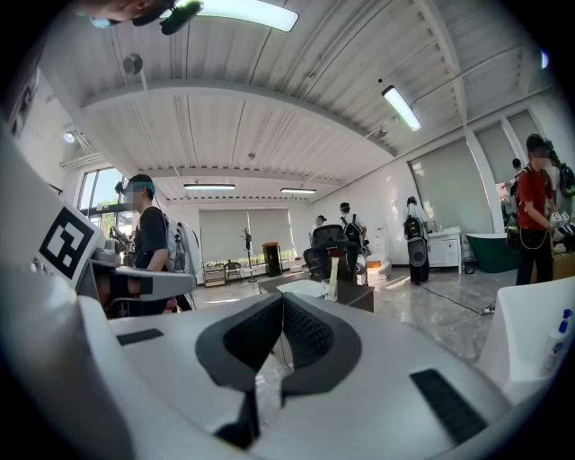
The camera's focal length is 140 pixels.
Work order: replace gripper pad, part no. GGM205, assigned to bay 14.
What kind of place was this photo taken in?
A large indoor workshop or lab

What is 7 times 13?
91

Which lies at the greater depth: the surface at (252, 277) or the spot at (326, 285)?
surface at (252, 277)

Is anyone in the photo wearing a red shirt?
Yes, a person on the right

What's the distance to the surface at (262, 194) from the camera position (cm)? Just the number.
463

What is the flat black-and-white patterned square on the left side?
A fiducial marker tag

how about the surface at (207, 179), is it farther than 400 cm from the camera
No.

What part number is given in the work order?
The part number is GGM205.

